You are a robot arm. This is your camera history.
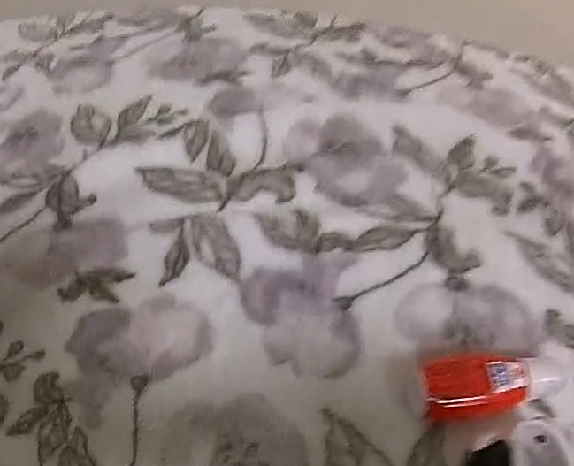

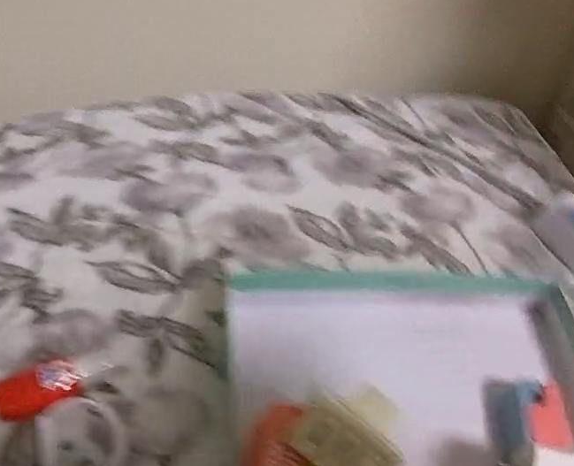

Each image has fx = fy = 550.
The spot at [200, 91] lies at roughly 0.54 m from the camera.
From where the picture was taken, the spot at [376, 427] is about 0.25 m away.
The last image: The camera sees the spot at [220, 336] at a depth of 0.32 m.
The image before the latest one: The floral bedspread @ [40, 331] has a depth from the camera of 0.24 m.
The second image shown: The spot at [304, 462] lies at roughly 0.24 m from the camera.
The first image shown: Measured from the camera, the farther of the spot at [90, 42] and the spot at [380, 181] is the spot at [90, 42].
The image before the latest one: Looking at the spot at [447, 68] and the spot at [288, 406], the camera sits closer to the spot at [288, 406].
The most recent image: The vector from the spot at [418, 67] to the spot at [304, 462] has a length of 0.47 m.
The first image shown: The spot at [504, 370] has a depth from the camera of 0.22 m.
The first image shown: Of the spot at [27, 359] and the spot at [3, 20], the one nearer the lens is the spot at [27, 359].
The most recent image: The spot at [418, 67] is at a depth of 0.58 m.
